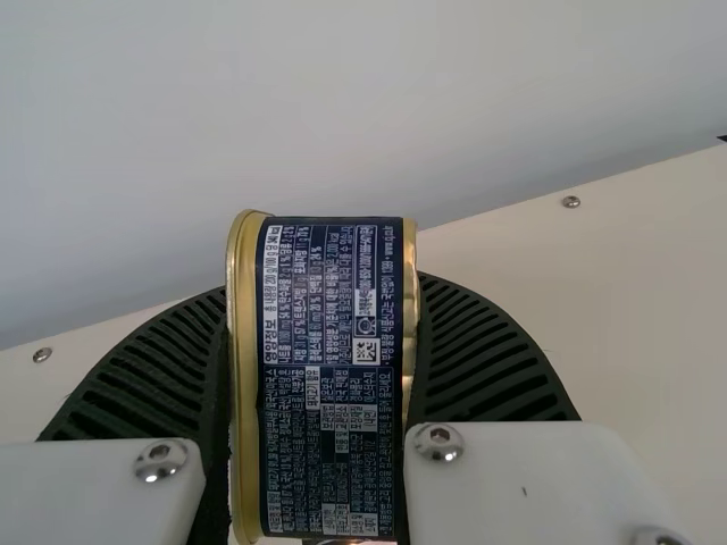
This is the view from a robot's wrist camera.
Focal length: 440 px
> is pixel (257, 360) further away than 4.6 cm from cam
yes
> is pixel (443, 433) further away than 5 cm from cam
yes
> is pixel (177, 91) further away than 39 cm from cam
no
